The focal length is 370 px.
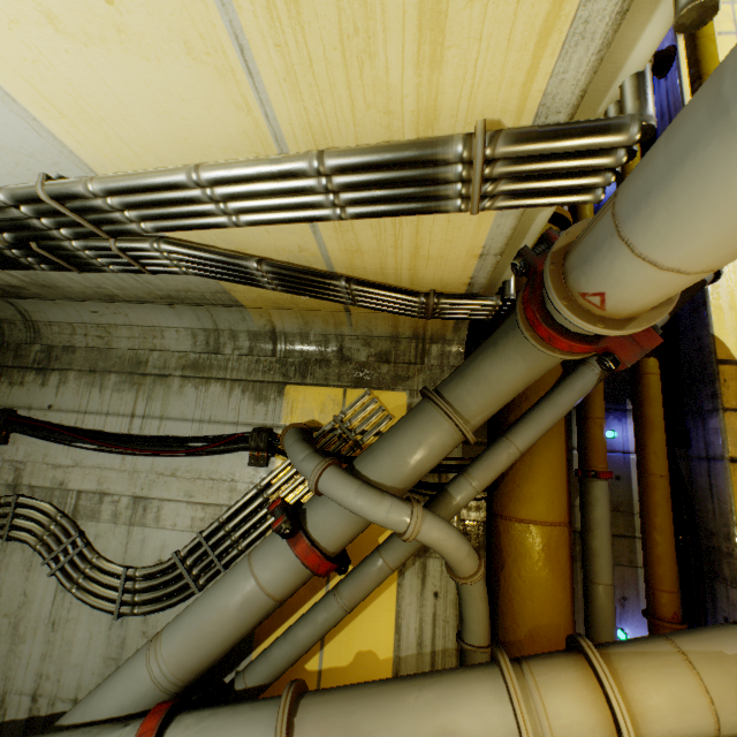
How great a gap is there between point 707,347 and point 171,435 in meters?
5.58

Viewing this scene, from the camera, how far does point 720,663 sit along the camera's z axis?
2.16m

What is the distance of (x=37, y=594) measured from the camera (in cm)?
373

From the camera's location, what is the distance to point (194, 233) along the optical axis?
7.98 feet

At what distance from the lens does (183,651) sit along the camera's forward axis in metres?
2.82

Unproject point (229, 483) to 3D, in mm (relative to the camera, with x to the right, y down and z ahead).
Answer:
(-1429, 1180, 3795)

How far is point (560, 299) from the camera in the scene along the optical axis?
188cm

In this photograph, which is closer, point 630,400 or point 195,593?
point 195,593

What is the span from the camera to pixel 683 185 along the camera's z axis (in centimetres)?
112

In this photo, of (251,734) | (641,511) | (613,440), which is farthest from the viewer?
(613,440)

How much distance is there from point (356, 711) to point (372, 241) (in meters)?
2.96

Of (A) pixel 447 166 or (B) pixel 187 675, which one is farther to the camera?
(B) pixel 187 675

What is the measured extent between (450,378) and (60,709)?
189 inches

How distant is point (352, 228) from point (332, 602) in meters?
2.97

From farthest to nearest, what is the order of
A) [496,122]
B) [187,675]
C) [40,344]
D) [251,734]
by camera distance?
[40,344], [187,675], [251,734], [496,122]

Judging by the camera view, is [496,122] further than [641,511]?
No

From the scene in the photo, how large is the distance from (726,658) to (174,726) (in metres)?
3.48

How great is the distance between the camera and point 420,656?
3.31 m

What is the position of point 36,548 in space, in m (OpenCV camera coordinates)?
(-3.38, 1.83, 3.75)

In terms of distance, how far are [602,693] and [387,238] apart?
9.84 ft

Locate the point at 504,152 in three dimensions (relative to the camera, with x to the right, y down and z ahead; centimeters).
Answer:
(52, -83, 141)

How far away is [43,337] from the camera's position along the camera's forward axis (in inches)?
171

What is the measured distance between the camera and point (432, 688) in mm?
2344
